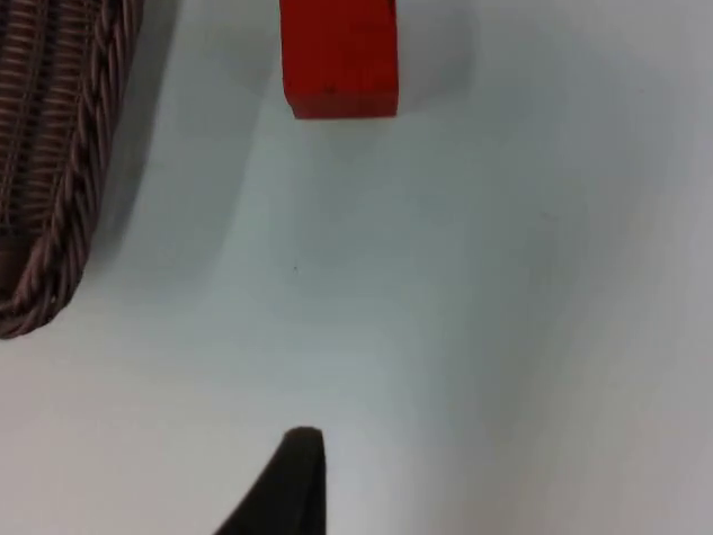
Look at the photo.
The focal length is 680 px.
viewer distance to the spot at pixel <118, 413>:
33 centimeters
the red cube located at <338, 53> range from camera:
28 centimeters
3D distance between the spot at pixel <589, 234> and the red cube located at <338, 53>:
14 centimeters
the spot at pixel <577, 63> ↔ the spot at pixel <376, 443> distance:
20 centimeters
